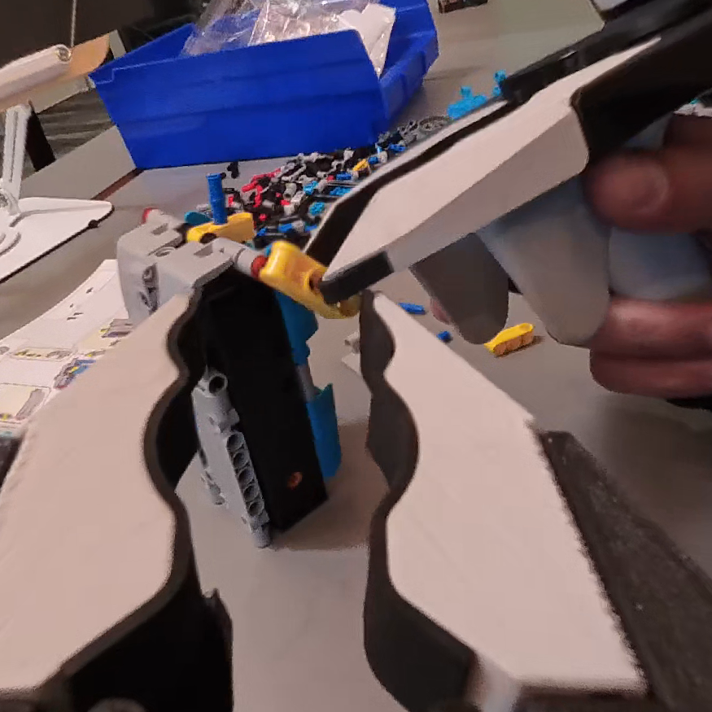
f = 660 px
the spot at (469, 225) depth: 14.2 centimeters
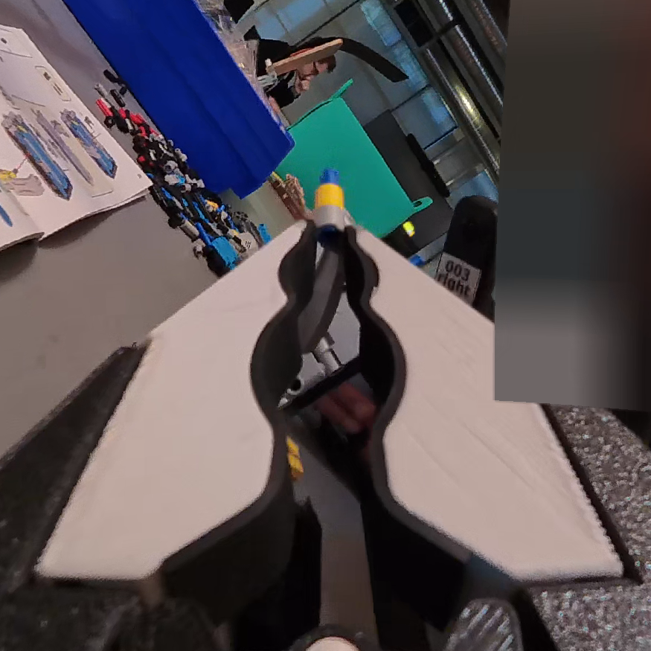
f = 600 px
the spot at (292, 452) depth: 36.9 centimeters
